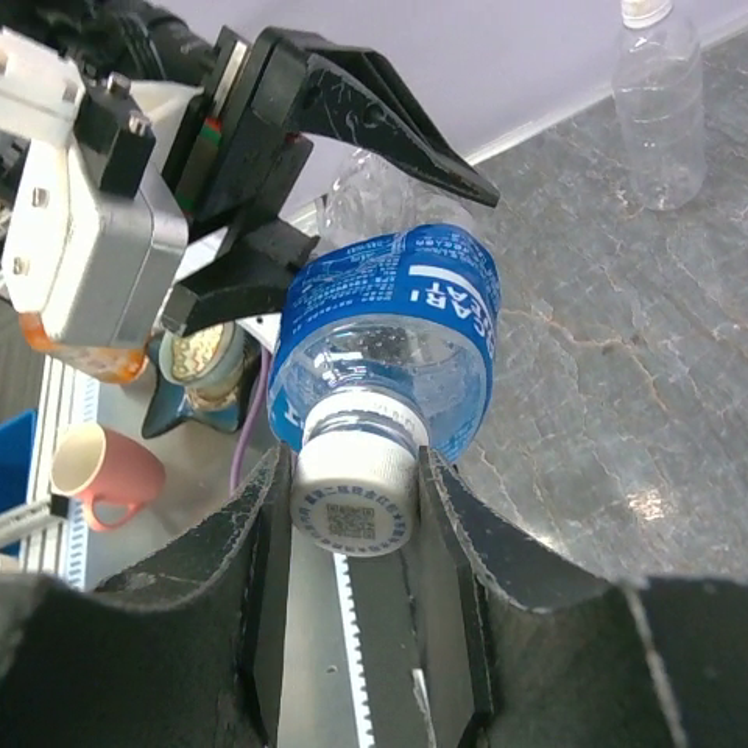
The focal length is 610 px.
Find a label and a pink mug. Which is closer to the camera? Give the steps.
Label: at (432, 273), depth ≈ 17.2 cm
Pink mug: at (103, 466), depth ≈ 63.3 cm
Depths: 17.2 < 63.3
Closer to the camera: label
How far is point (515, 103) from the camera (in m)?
0.726
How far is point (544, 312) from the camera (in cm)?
58.3
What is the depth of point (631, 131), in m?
0.498
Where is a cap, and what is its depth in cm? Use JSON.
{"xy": [356, 476], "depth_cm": 12.7}
